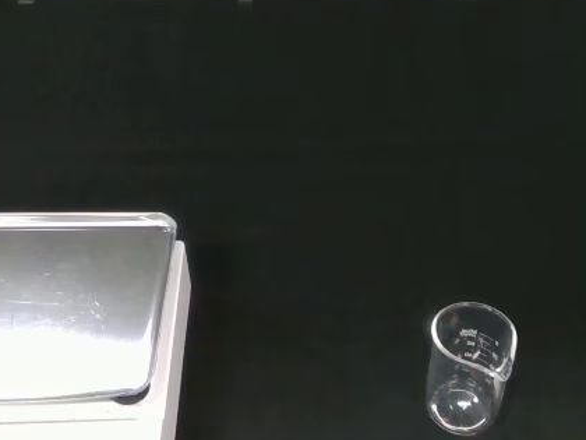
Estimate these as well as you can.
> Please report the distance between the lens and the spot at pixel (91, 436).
It's about 50.9 centimetres away.
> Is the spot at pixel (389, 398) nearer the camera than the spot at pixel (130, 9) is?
yes
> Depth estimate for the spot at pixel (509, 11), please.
The depth is 98.6 centimetres.
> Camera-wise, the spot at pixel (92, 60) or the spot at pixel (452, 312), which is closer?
the spot at pixel (452, 312)
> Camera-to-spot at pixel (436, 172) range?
It's 77.2 centimetres away.
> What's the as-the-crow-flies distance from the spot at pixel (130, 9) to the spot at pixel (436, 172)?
It's about 43.5 centimetres.
